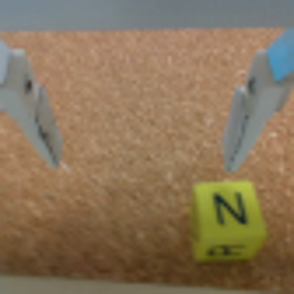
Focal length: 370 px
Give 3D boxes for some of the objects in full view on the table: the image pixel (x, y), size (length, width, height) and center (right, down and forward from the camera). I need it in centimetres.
yellow letter cube: [229, 222], [3.7, 3.6, 3.5], [4.5, 4.5, 21.8] cm

